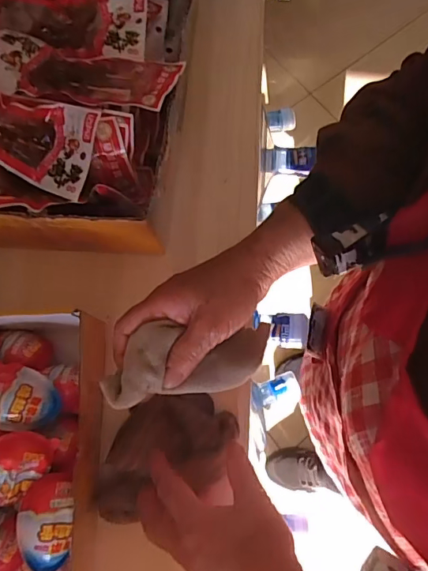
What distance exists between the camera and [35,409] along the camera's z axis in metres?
0.41

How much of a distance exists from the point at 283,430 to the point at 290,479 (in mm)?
117

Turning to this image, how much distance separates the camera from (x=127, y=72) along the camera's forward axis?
460 millimetres

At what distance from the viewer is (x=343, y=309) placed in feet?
1.42

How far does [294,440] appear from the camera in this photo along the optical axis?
47.66 inches

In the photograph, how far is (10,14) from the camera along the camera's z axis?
50.2 centimetres

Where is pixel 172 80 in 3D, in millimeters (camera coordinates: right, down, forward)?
(-38, -204, 442)

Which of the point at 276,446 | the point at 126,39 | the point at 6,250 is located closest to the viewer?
the point at 126,39

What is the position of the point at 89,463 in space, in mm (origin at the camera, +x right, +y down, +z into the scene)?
(-109, 159, 441)

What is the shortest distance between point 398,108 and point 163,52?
1.097ft

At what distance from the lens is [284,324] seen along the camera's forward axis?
2.358 feet

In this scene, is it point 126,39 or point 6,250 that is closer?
point 126,39

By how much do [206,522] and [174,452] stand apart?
9.0 centimetres

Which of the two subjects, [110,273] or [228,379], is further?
[110,273]

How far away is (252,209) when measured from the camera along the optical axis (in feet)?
1.74

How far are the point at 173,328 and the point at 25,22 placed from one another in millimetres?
391

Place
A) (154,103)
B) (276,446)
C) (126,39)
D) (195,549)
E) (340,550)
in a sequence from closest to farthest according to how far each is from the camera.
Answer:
1. (195,549)
2. (154,103)
3. (126,39)
4. (340,550)
5. (276,446)

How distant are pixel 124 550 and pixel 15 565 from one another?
94 millimetres

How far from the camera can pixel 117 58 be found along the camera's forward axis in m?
0.47

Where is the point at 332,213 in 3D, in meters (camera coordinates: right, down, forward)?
(0.094, -0.057, 0.345)

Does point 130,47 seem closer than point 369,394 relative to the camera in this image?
No

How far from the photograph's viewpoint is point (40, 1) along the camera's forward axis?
1.611 feet

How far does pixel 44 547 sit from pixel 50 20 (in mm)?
508
